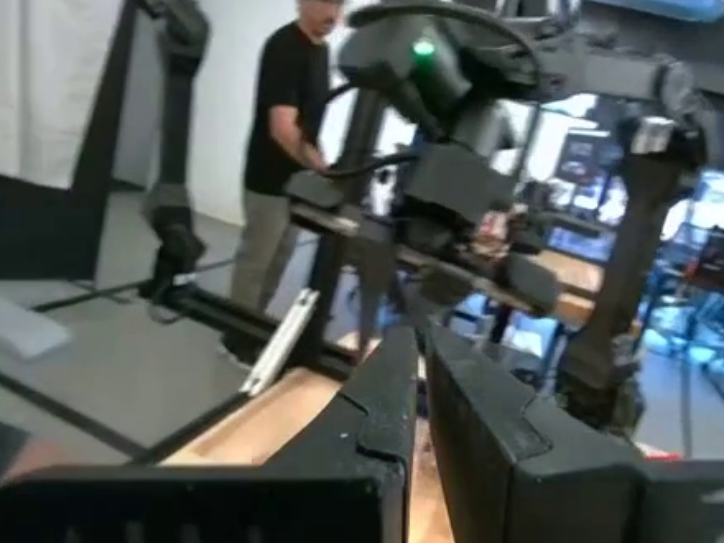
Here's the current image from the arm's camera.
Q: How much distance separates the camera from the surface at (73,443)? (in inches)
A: 67.8 inches
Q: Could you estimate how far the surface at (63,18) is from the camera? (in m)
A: 2.316 metres
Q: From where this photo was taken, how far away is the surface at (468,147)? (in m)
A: 0.351 metres
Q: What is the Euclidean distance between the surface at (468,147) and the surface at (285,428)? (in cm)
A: 37.6 centimetres
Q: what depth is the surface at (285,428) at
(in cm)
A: 58.5 centimetres
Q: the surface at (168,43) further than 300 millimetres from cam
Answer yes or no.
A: yes
